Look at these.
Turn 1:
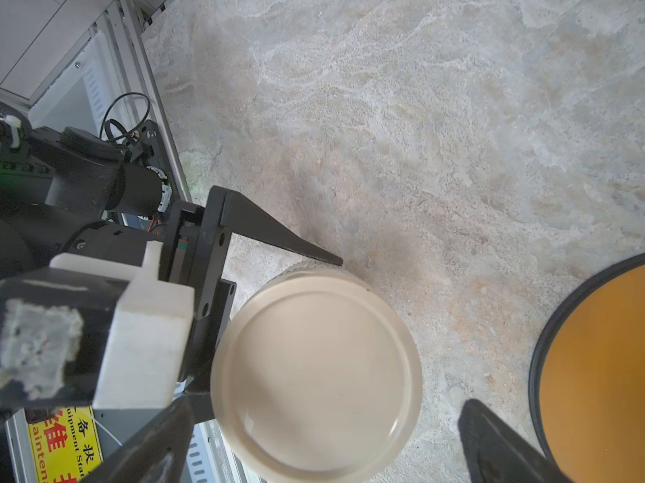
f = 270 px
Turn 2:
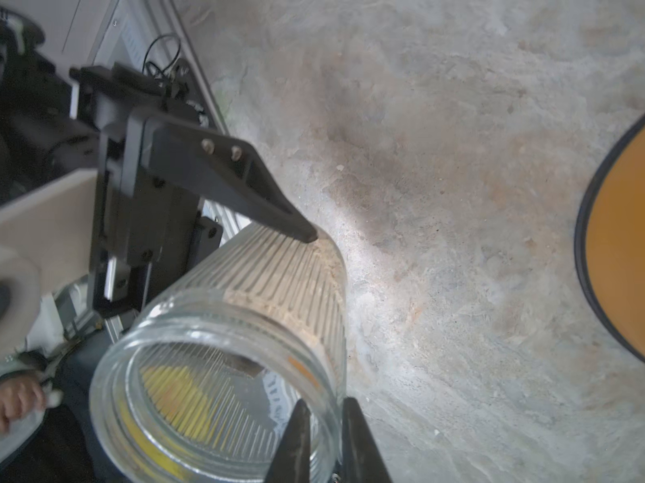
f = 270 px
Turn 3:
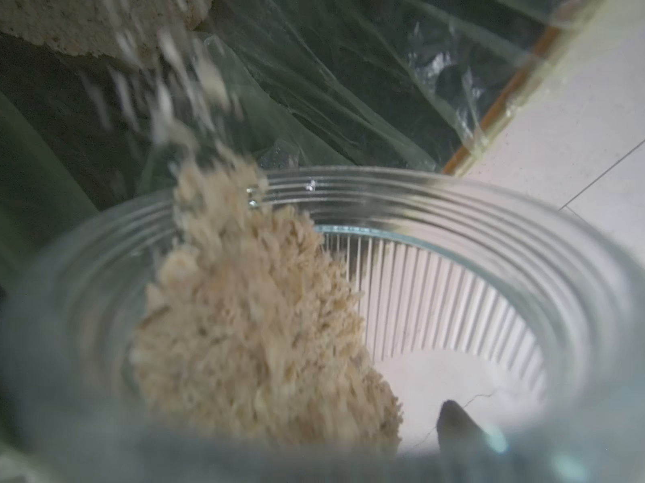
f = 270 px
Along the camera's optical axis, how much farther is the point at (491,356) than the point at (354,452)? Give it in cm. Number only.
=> 2.7
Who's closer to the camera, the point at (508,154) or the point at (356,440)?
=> point at (356,440)
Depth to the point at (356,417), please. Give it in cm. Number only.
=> 6.3
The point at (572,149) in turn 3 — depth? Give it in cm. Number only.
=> 27.2
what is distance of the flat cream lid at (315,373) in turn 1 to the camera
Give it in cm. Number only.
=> 10.8
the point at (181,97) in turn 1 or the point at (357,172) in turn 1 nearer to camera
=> point at (357,172) in turn 1
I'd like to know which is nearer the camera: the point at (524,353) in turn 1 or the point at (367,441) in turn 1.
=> point at (367,441) in turn 1
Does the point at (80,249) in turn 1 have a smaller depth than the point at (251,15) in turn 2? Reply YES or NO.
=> YES
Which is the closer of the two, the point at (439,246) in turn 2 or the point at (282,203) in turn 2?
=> point at (282,203) in turn 2
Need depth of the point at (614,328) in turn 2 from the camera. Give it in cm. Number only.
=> 21.4
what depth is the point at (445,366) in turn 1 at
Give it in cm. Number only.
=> 26.0
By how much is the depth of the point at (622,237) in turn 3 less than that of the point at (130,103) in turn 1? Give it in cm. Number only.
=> 18.6
